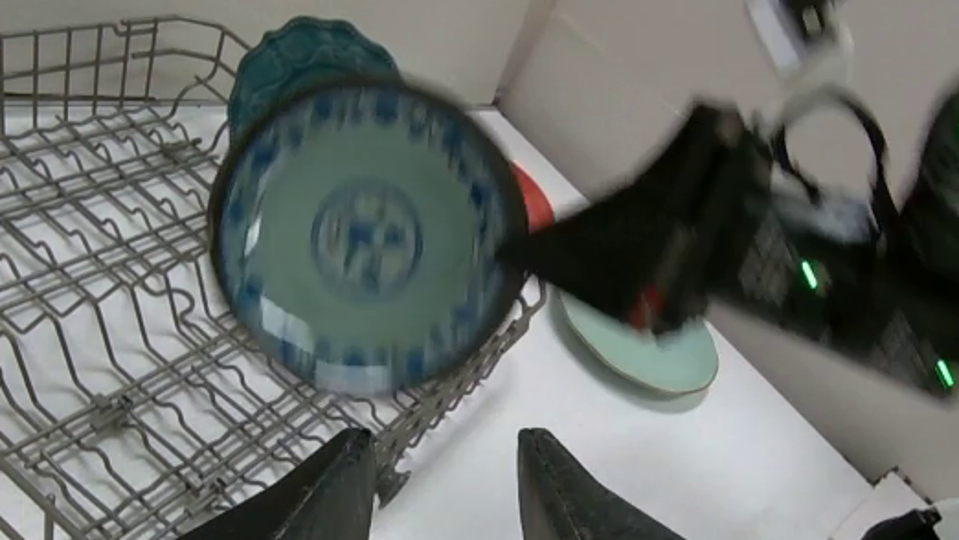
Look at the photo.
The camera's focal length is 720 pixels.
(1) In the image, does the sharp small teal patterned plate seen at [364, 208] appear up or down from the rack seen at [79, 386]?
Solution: Up.
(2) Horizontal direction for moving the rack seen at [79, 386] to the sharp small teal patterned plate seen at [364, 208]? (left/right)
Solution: Right.
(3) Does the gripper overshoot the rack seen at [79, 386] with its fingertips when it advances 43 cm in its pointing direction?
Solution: Yes.
